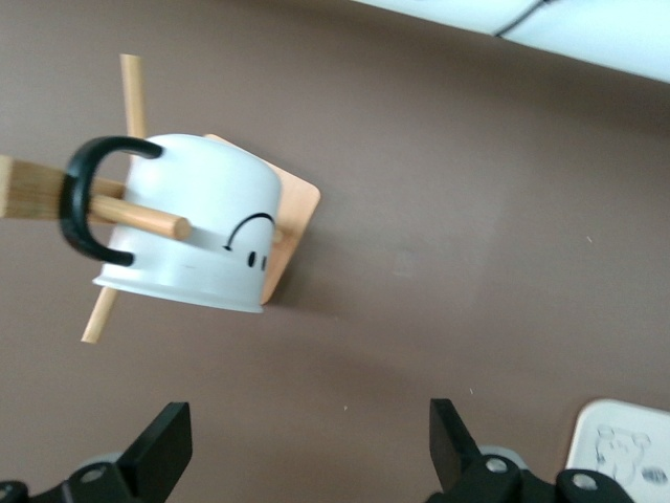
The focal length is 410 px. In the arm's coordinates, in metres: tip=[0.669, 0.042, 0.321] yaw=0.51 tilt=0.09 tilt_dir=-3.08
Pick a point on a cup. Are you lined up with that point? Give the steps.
Cup: at (199, 178)
Where the gripper would land: (352, 293)
Offset right in the image ~ -0.065 m
Offset up in the image ~ 0.101 m
Image right, in the arm's axes = (cos(yaw), sin(yaw)) = (cos(0.51), sin(0.51)) = (0.873, 0.488)
Image up, in the arm's axes = (-sin(yaw), cos(yaw)) = (-0.488, 0.873)
Move = offset right * image right + offset up * image up = -0.065 * (0.873, 0.488) + 0.101 * (-0.488, 0.873) = (-0.106, 0.056) m
New position = tip + move = (0.669, 0.042) + (-0.106, 0.056) = (0.563, 0.098) m
Length of the move = sqrt((-0.106)**2 + 0.056**2) = 0.120 m
Lined up (within 0.02 m)? 0.120 >= 0.02, so no
